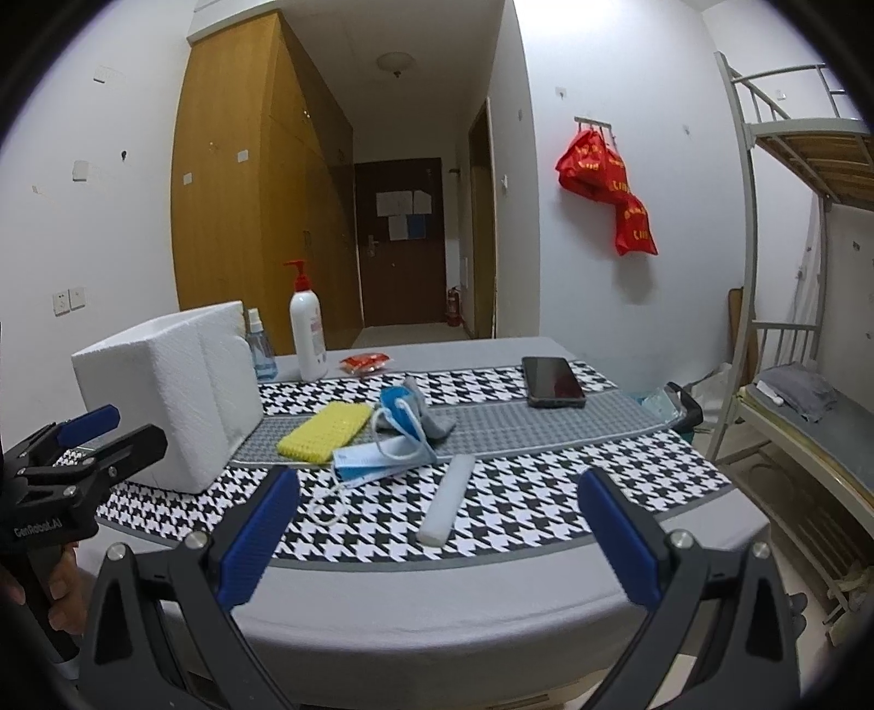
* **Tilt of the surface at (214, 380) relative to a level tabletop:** 89°
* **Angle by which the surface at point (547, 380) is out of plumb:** 89°
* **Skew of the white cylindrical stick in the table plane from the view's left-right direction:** 72°
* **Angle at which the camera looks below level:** 18°
